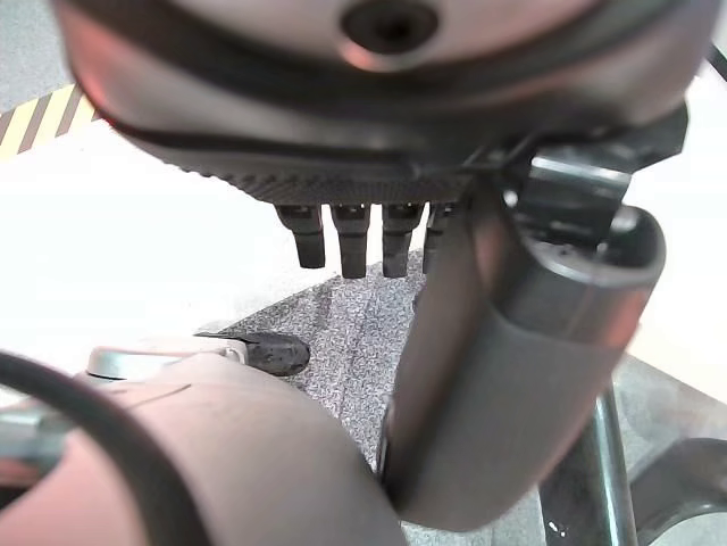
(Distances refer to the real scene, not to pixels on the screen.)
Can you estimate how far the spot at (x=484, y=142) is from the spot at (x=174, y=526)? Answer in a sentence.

The Euclidean distance from the spot at (x=174, y=526) to the spot at (x=484, y=142) measures 9.5 centimeters.

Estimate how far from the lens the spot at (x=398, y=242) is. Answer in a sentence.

Seen from the camera, the spot at (x=398, y=242) lies at a depth of 15.7 centimeters.

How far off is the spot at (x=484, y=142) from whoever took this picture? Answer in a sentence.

Relative to the camera, the spot at (x=484, y=142) sits at a depth of 6.0 centimeters.

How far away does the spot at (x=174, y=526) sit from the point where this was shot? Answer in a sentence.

The spot at (x=174, y=526) lies at roughly 7.0 centimeters from the camera.

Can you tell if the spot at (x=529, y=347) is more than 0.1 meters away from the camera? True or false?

False.

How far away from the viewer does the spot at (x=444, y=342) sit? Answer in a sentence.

In camera coordinates, the spot at (x=444, y=342) has a depth of 7.3 centimeters.

